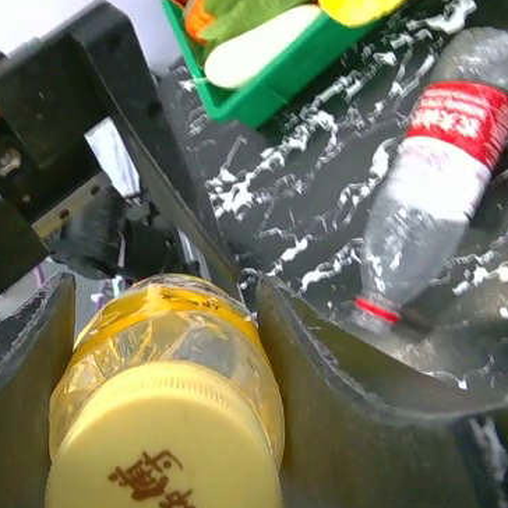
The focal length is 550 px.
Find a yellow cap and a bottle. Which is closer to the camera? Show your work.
Yellow cap: at (165, 461), depth ~ 7.7 cm
Bottle: at (466, 112), depth ~ 36.5 cm
Compare the depths: 7.7 < 36.5
Closer: yellow cap
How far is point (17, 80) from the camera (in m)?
0.21
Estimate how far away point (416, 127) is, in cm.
39.8
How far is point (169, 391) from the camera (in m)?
0.08
